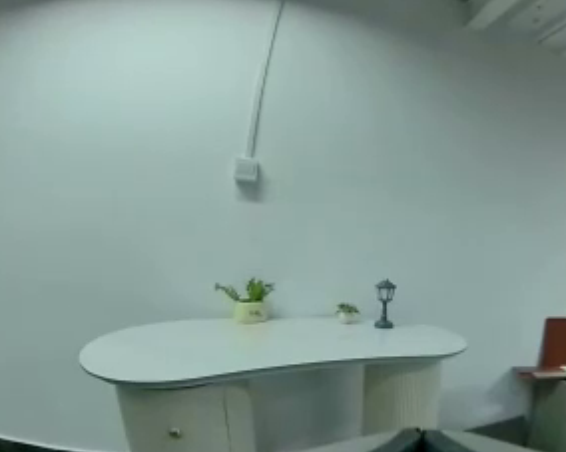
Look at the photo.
what is distance of pixel (341,212) to the camera
Answer: It's roughly 1.42 m from the lens.
What distance separates pixel (337,90) from pixel (539,263)?
Answer: My estimate is 1.61 m.
how far apart pixel (557,285) and pixel (489,86)
Answer: Around 1.44 m, point to point.
Not the pixel distance, the real one: how far is pixel (226,166) from pixel (341,212)?
Answer: My estimate is 0.55 m.
